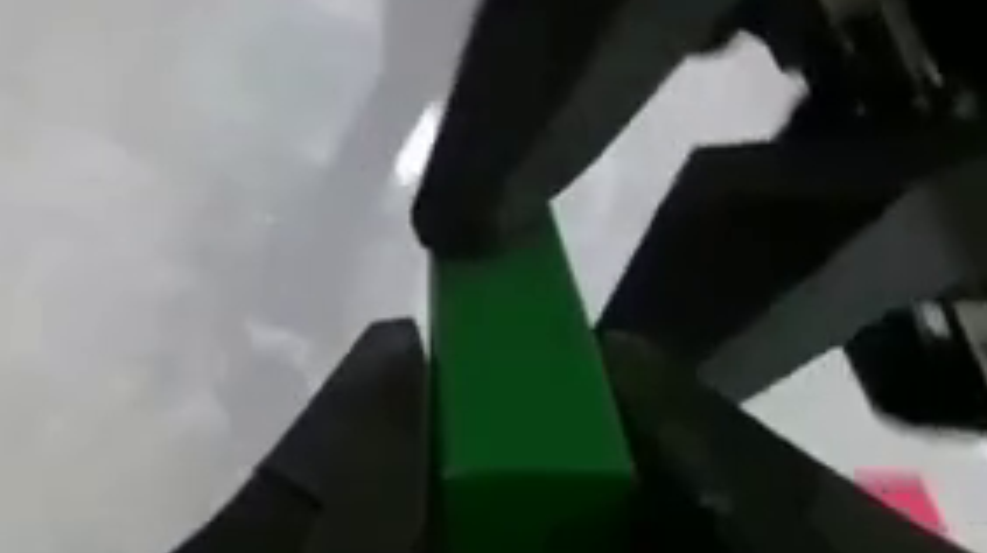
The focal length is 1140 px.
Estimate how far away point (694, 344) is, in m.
0.130
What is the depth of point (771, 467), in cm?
7.5
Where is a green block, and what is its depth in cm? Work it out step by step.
Pixel: (519, 411)
Opposite edges: (436, 484), (635, 479)
Size in pixels = √((635 − 436)² + (484 − 479)²) = 199 px
True size ≈ 1.4 cm
Depth = focal length × true size / size in pixels = 1140 × 1.4 / 199 = 8.0 cm
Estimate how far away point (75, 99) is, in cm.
34.4
